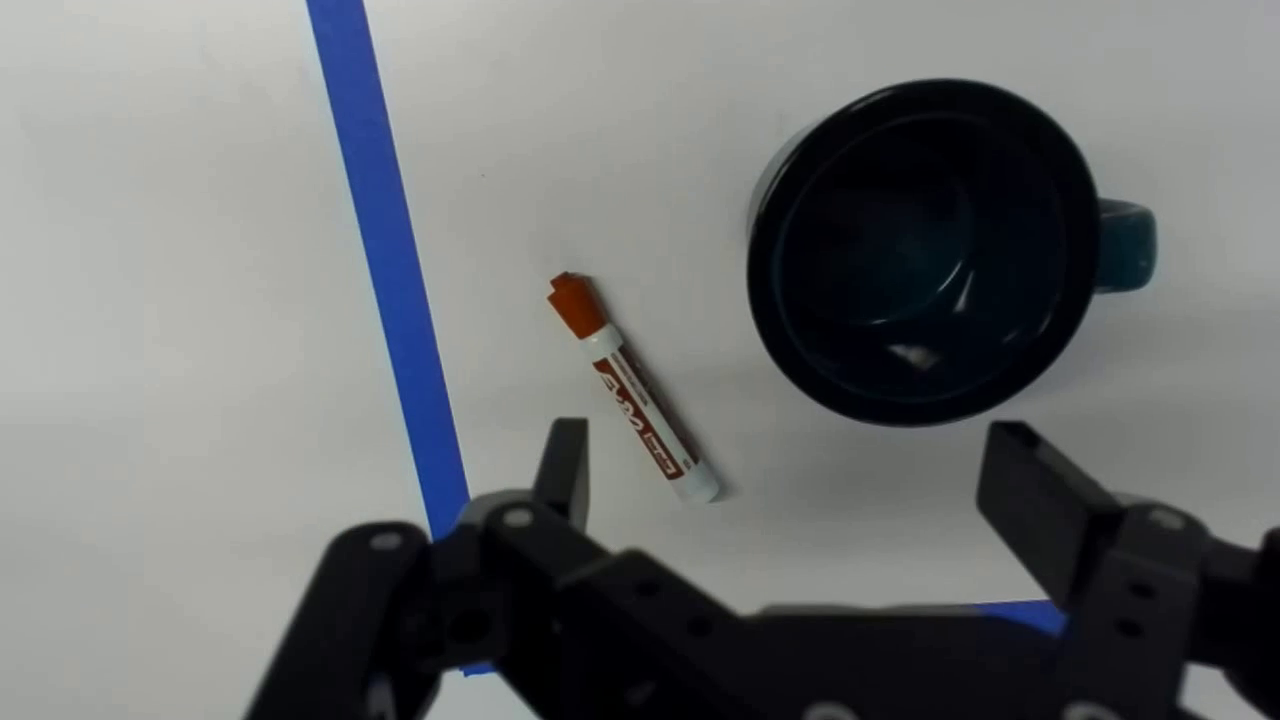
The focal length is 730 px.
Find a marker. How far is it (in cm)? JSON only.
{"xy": [575, 301], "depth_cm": 30.8}
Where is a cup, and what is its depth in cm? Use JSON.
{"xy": [940, 241], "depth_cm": 28.7}
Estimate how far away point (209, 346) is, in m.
0.34
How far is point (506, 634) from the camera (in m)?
0.12
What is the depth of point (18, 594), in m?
0.40
